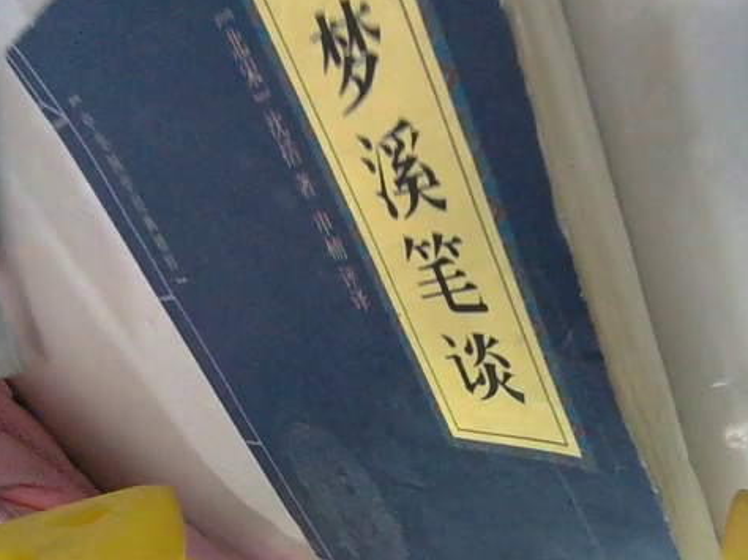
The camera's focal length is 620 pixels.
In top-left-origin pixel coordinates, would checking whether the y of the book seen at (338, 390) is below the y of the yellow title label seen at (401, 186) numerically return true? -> no
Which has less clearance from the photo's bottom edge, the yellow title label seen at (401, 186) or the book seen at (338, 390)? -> the book
